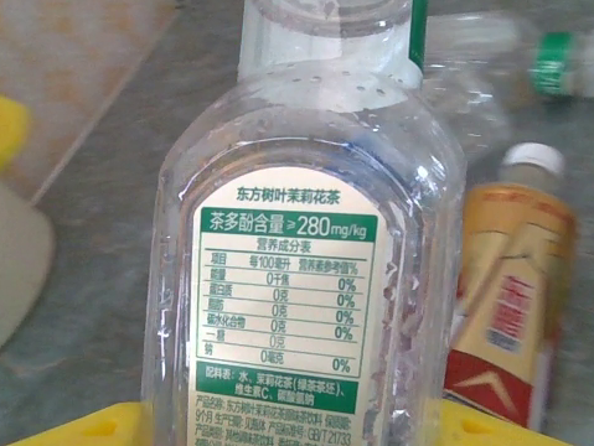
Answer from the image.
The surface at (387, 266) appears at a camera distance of 7.4 centimeters.
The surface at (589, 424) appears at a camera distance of 24.0 centimeters.
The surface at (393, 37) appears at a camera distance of 9.6 centimeters.
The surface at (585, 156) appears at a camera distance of 31.8 centimeters.
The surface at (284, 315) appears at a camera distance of 7.6 centimeters.
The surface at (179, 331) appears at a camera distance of 8.1 centimeters.
